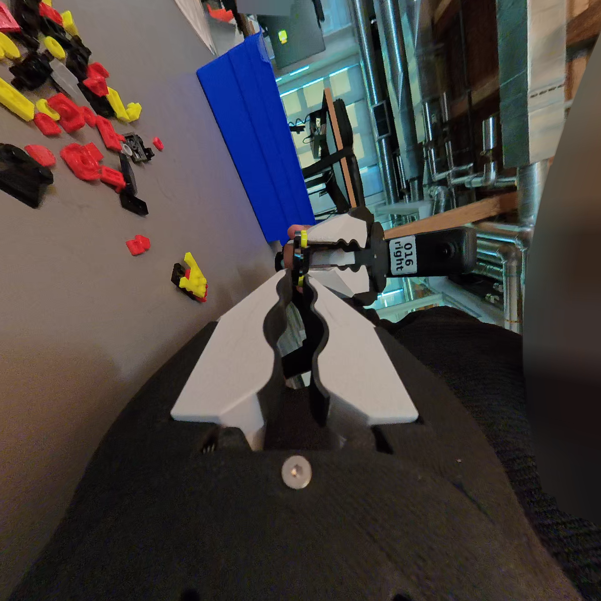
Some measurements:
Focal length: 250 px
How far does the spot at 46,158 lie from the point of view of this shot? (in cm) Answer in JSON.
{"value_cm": 10.5}
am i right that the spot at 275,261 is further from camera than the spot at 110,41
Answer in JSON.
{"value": true}
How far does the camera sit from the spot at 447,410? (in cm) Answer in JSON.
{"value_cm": 6.6}
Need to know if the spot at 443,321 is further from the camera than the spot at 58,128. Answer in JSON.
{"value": true}
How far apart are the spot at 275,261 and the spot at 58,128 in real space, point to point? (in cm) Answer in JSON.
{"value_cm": 21.8}
